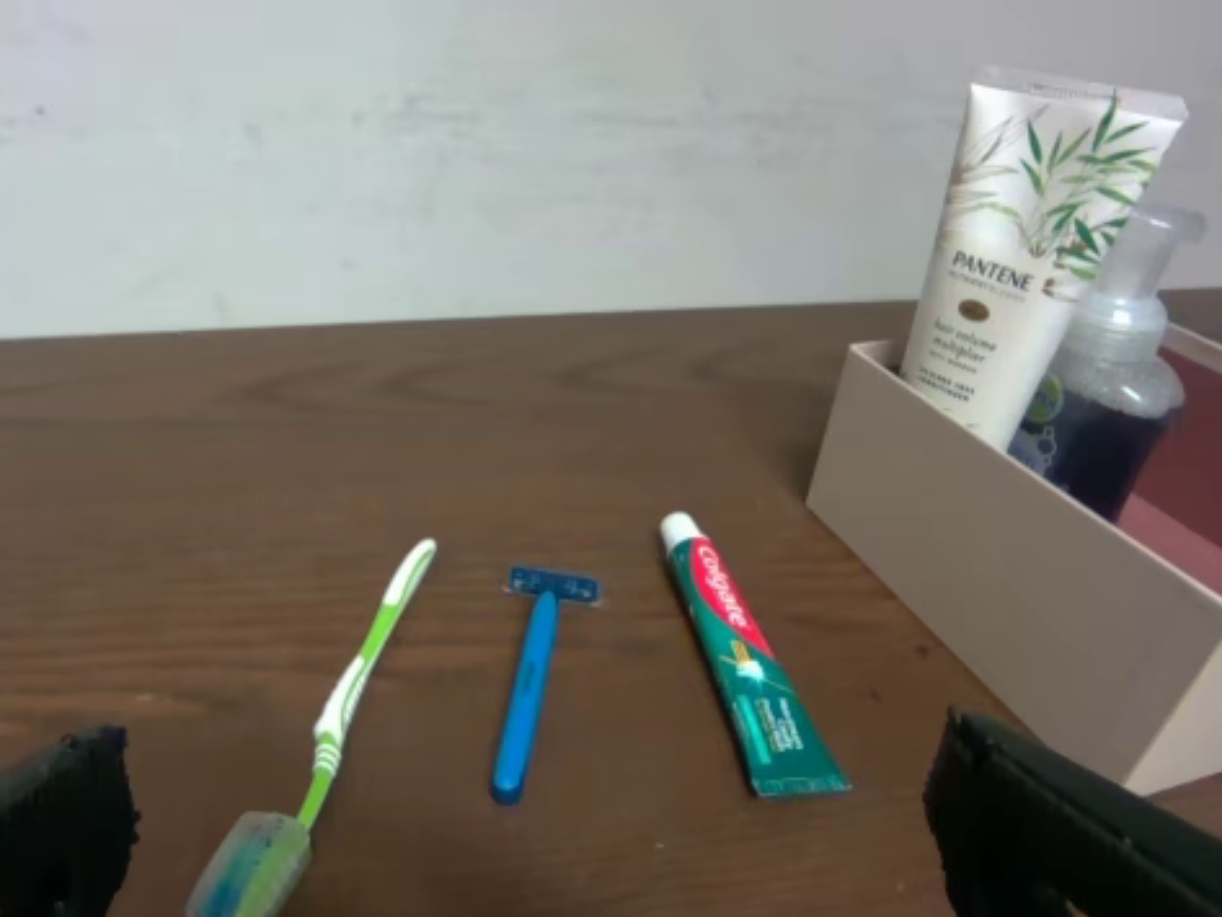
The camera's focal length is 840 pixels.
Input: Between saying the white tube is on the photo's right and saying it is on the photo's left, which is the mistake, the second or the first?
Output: the second
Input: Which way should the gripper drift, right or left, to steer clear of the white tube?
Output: left
